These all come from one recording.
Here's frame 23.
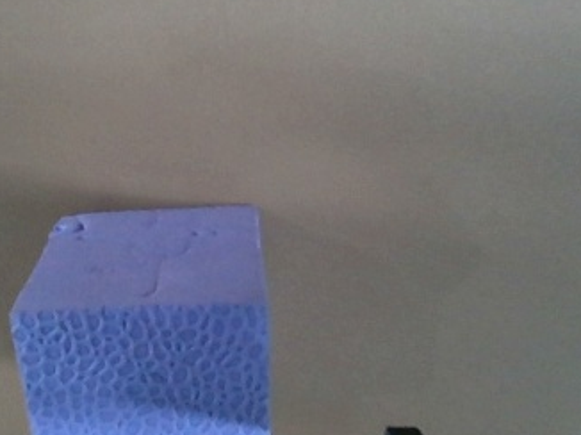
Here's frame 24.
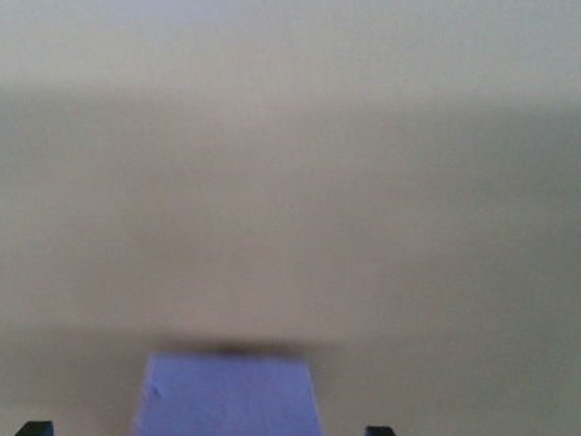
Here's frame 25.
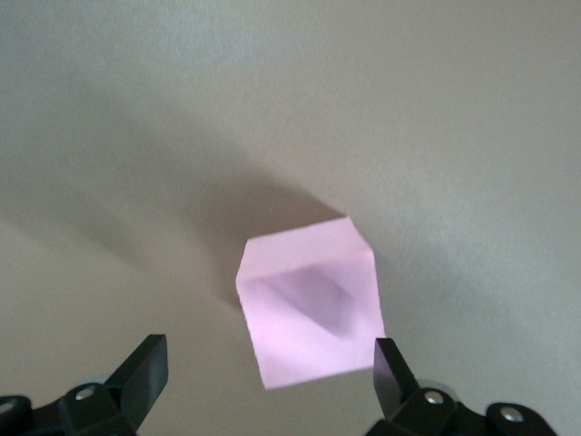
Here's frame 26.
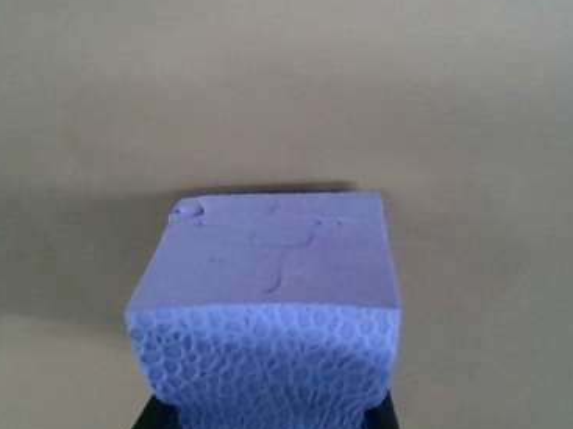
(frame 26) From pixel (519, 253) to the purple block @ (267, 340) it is 10.2 cm.
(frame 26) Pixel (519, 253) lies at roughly 19.7 cm from the camera.
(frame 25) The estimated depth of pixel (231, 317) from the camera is 22.3 cm.
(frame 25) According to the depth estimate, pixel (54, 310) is 21.8 cm from the camera.
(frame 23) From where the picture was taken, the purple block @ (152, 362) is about 14.8 cm away.
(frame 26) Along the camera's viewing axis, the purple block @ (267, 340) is 13.6 cm out.
